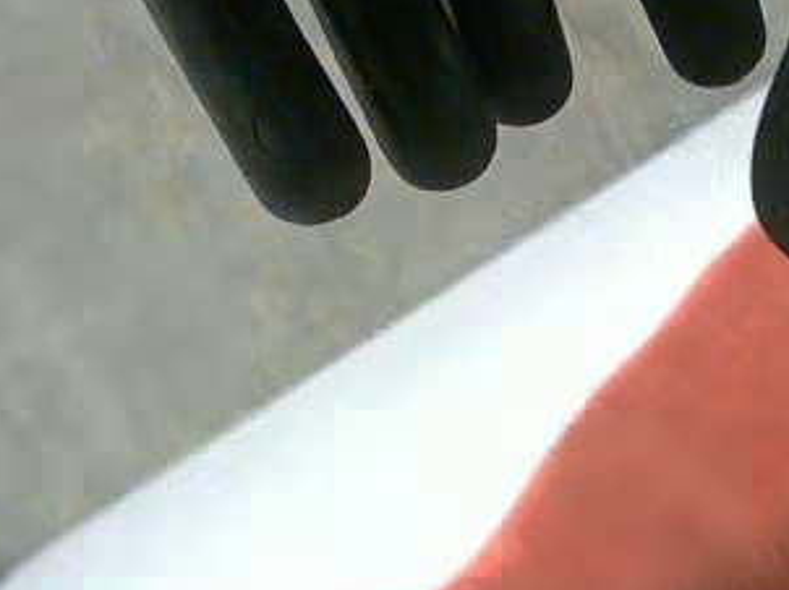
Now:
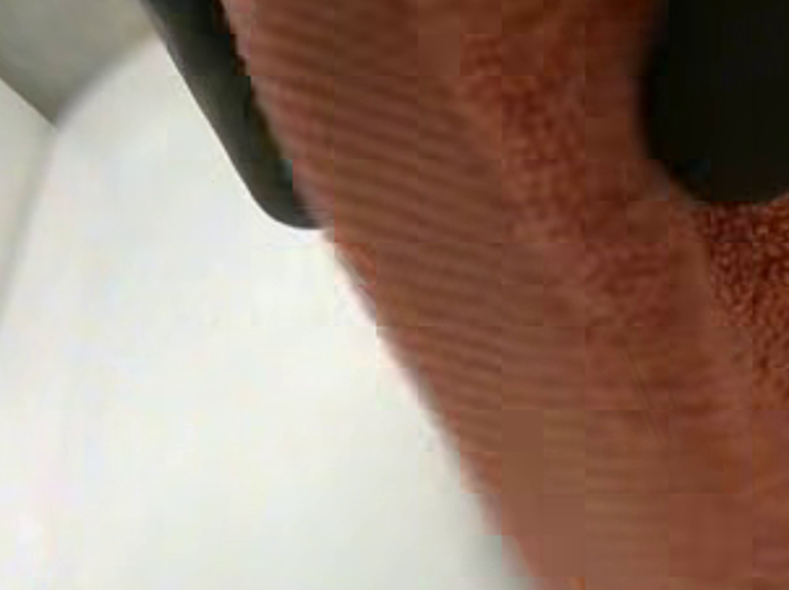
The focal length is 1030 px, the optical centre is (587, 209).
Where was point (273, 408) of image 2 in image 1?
out of view
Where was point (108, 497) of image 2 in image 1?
out of view
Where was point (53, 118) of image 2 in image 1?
out of view
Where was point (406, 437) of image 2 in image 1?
out of view
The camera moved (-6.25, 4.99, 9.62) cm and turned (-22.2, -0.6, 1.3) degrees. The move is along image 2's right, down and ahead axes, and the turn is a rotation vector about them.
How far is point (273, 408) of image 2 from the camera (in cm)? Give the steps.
In image 1: out of view, so can't triangulate
Estimated depth ≈ 30.0 cm
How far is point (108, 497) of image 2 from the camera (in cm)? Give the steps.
In image 1: out of view, so can't triangulate
Estimated depth ≈ 31.6 cm
